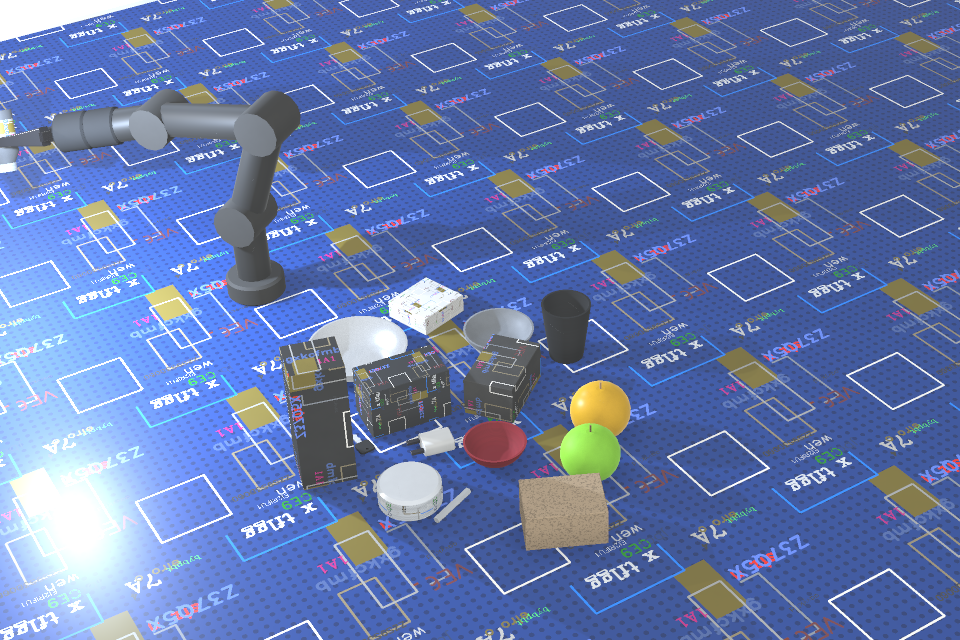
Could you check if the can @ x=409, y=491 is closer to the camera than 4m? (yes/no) Yes.
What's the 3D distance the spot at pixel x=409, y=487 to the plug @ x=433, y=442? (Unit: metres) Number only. 0.11
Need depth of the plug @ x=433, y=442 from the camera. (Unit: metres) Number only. 2.08
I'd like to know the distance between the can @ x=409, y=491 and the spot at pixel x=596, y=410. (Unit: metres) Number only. 0.28
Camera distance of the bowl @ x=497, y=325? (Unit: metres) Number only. 2.32
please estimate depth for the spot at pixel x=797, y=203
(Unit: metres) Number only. 2.58
